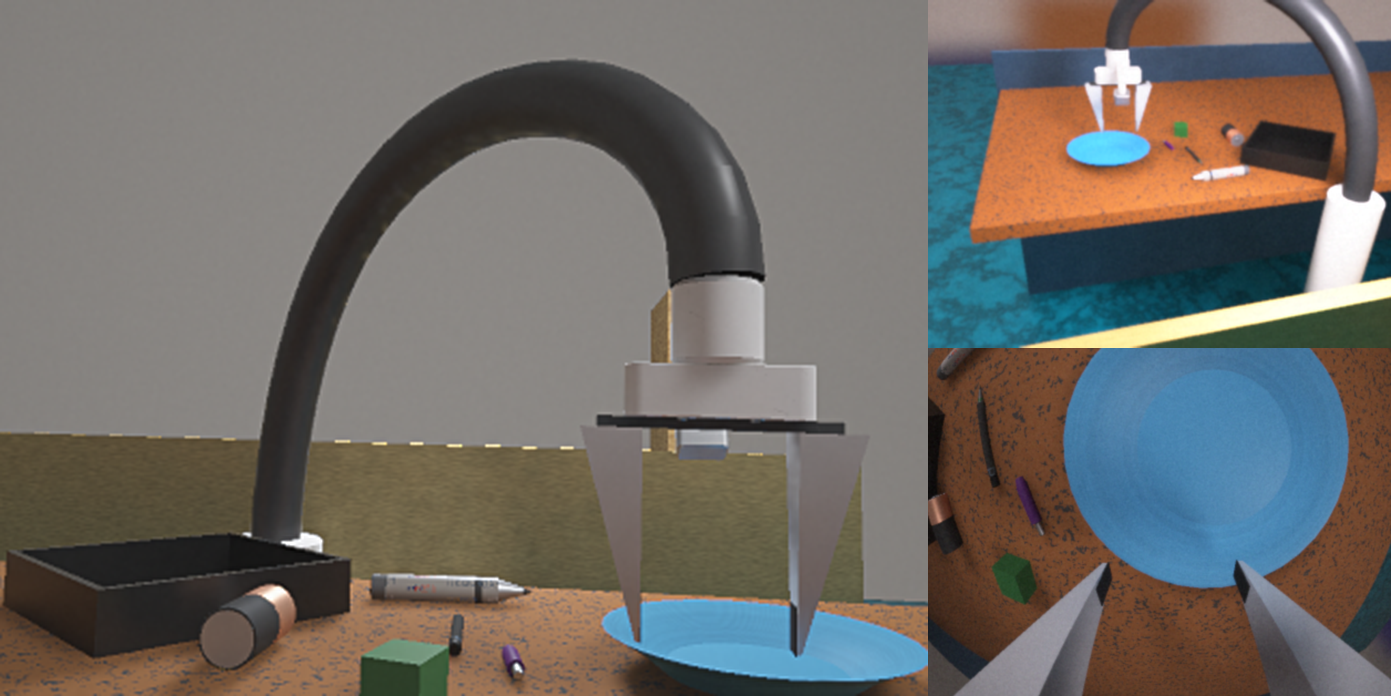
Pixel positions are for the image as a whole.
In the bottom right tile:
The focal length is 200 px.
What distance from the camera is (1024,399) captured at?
0.322 ft

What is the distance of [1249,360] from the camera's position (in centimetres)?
7.6

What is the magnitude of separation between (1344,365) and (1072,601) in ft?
0.762

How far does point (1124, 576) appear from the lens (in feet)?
0.493

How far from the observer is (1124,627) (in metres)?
0.180

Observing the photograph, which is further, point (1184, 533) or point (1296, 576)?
point (1296, 576)

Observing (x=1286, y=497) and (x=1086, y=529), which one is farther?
(x=1086, y=529)

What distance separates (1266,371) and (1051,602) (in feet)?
0.848

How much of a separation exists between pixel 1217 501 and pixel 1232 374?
3.03 inches

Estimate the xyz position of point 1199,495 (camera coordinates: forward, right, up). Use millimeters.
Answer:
(116, 24, 15)

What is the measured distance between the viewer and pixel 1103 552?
14.2cm

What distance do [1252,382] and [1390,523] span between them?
0.233 metres

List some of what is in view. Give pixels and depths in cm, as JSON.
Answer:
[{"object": "plug", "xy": [1029, 504], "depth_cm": 12.1}, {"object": "block", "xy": [1014, 577], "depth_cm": 13.1}, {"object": "plate", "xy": [1205, 444], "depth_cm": 10.3}, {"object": "pen", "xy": [985, 440], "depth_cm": 10.4}, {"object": "battery", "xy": [954, 530], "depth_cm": 13.7}]

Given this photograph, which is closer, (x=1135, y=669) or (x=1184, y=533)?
(x=1184, y=533)

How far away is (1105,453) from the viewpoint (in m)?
0.101

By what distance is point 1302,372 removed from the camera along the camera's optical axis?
0.225ft

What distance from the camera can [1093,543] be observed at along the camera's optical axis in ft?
0.457

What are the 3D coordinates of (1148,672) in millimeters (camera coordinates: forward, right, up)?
(226, -19, -212)
